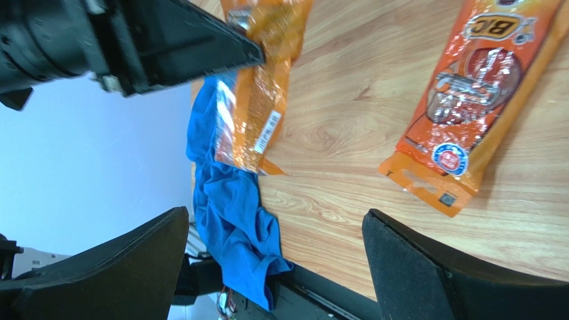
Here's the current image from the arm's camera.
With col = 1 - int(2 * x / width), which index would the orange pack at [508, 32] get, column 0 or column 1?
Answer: column 0
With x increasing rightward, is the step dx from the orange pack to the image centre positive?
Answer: no
